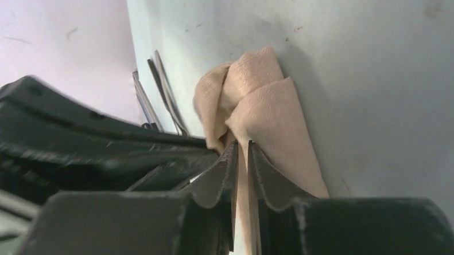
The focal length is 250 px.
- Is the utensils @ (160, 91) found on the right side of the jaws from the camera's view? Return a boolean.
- false
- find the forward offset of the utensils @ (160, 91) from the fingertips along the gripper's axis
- Approximately 19.4 cm.
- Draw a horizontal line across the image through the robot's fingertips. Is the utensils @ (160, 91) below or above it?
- Above.
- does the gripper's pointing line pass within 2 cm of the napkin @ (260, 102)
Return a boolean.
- false
